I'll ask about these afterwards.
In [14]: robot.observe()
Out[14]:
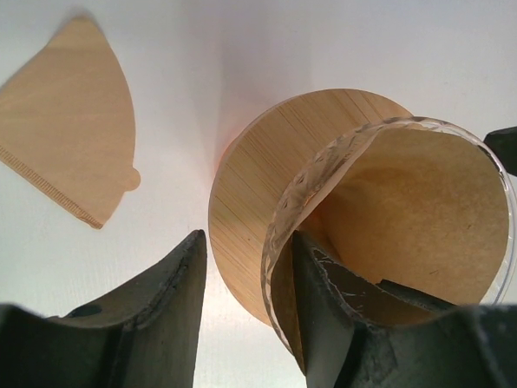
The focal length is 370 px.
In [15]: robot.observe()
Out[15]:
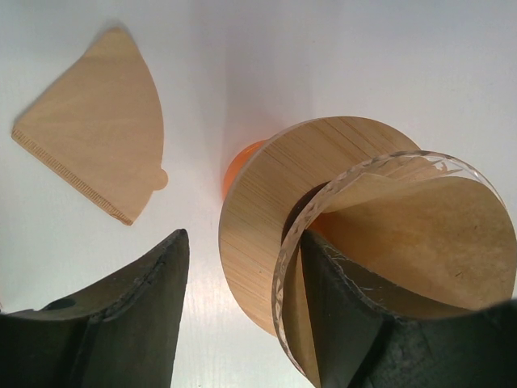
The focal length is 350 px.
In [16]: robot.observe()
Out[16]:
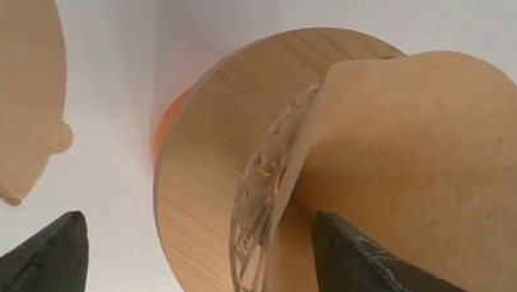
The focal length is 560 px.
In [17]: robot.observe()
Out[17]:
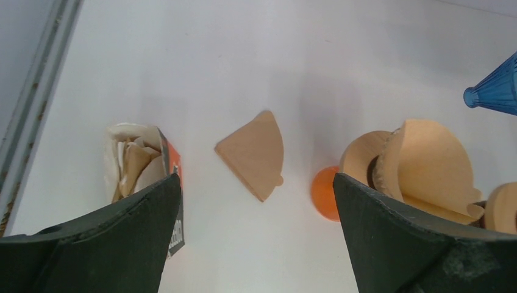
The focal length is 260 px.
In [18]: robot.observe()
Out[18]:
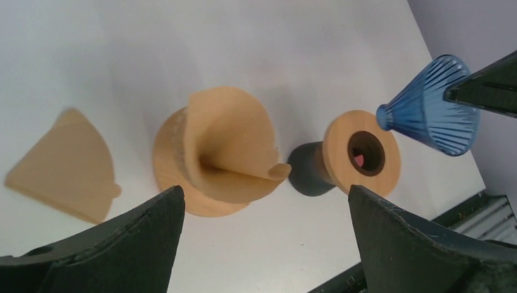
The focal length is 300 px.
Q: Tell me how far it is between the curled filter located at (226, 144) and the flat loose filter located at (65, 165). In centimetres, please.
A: 22.4 centimetres
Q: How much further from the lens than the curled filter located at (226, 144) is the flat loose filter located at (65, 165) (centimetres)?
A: 7.8 centimetres
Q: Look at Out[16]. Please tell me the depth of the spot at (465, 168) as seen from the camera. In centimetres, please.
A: 16.3 centimetres
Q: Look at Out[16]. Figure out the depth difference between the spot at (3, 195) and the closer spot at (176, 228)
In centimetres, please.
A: 11.0 centimetres
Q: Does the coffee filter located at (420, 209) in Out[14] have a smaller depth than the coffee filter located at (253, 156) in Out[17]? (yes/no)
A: yes
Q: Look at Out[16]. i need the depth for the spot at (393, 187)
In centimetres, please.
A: 17.3 centimetres
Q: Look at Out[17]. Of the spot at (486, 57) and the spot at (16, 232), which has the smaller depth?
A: the spot at (16, 232)
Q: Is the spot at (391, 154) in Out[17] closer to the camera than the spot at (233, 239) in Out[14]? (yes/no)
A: no
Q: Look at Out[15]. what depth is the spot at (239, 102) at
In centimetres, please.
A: 29.0 centimetres
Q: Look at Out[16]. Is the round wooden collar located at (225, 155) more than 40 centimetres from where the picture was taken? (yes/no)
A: no
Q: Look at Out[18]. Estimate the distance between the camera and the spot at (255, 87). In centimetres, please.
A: 52.0 centimetres
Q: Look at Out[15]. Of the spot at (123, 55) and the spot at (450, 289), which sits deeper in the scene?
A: the spot at (123, 55)
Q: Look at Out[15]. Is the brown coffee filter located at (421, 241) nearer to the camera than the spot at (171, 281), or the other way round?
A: the spot at (171, 281)
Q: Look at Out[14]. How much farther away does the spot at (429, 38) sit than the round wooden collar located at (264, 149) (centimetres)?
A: 15.6 centimetres
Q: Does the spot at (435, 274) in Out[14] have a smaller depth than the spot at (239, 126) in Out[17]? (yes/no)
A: yes
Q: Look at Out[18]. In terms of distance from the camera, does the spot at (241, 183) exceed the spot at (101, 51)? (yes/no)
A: no
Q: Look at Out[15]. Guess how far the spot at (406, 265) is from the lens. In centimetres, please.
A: 15.0 centimetres
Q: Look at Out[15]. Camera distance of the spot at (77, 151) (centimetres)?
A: 26.9 centimetres
